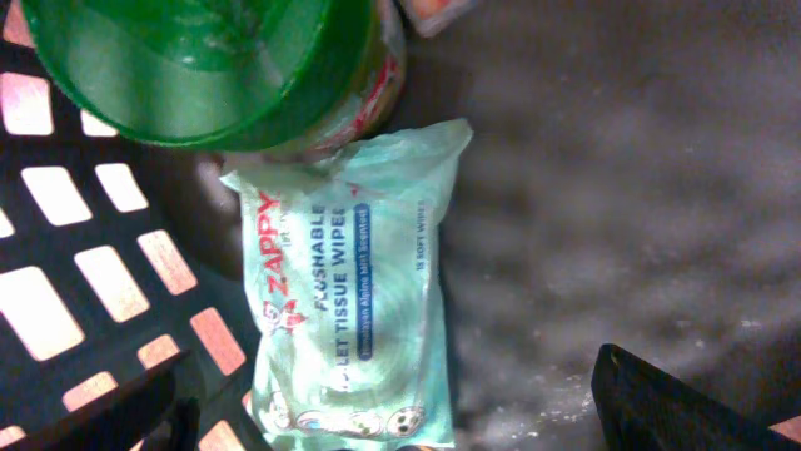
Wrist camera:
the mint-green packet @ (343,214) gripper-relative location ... 0.6 inches to the left, 0.9 inches up and 1.4 inches forward
